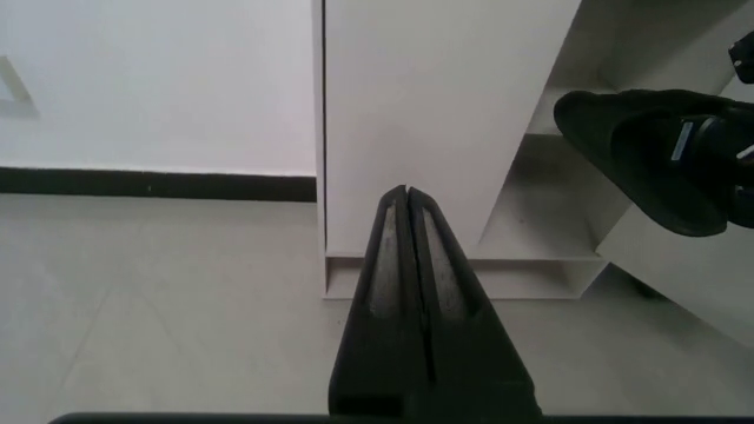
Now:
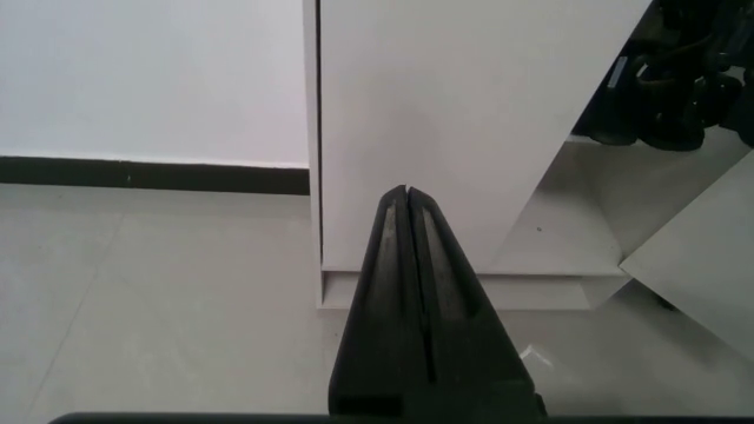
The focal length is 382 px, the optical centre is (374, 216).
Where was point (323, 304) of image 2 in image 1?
[327, 293]
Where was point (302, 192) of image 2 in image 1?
[308, 199]
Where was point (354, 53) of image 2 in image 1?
[352, 56]
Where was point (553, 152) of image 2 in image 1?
[519, 138]
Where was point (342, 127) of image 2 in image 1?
[343, 119]
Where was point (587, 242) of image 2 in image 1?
[564, 230]
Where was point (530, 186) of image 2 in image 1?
[504, 170]
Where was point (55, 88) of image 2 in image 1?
[92, 108]
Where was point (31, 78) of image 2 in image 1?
[72, 99]
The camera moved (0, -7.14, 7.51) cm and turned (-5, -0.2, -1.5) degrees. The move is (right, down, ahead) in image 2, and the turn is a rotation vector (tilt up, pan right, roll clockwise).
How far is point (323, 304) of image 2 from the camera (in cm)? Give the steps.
In image 1: (327, 293)
Lens distortion: small
Without the rotation = (327, 293) rotated by (5, 0.2, 1.5) degrees = (327, 258)
Parallax in y = 258 − 304 = -46 px
Pixels from centre = 258 − 216 = 42 px
Depth = (focal length × move down − pixels from centre × move ahead) ÷ parallax = (382 × (-7.14) − 42 × 7.51) ÷ (-46) = (-2727.48 − 315.42) ÷ (-46) = -3042.9 ÷ (-46) = 66.2 cm
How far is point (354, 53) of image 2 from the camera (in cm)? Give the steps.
In image 1: (352, 56)
Lens distortion: small
Without the rotation = (352, 56) rotated by (5, 0.2, 1.5) degrees = (357, 15)
Parallax in y = 15 − 53 = -38 px
Pixels from centre = 15 − 216 = -201 px
Depth = (focal length × move down − pixels from centre × move ahead) ÷ parallax = (382 × (-7.14) − (-201) × 7.51) ÷ (-38) = (-2727.48 − (-1509.51)) ÷ (-38) = -1217.97 ÷ (-38) = 32.1 cm
